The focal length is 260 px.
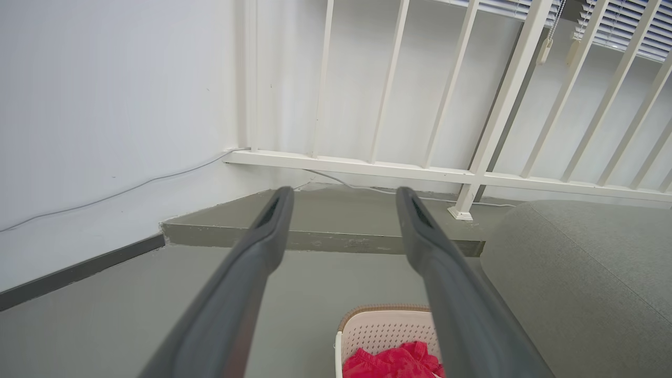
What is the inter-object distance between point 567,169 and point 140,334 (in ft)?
4.51

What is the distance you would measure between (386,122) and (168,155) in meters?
0.74

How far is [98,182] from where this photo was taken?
56.3 centimetres

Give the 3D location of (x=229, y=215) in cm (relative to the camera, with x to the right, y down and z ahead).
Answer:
(-32.9, 10.7, 79.6)

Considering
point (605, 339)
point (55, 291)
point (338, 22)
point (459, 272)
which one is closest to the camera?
point (459, 272)

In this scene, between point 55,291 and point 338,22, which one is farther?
point 338,22

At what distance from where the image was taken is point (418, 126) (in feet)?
3.36

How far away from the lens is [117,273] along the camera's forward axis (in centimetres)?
63.4

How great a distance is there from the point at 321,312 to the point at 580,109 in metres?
1.12

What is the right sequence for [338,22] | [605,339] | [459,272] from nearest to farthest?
[459,272] → [605,339] → [338,22]

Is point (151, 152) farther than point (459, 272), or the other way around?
point (151, 152)

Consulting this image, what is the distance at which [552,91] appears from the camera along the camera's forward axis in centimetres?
90.6

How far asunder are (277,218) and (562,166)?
1.26 meters

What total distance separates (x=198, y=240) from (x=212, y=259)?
0.08 meters

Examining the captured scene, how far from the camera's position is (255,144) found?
0.79 m

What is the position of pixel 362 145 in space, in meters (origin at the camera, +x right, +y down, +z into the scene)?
(0.113, -0.148, 1.057)

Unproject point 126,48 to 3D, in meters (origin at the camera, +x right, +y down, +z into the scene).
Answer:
(-0.432, -0.277, 0.511)

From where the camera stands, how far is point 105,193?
0.58 m

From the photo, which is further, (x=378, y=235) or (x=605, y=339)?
(x=378, y=235)

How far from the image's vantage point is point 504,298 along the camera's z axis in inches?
23.14

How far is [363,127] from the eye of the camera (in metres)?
1.03

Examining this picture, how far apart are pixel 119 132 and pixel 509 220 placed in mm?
936

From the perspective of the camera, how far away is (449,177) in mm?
874
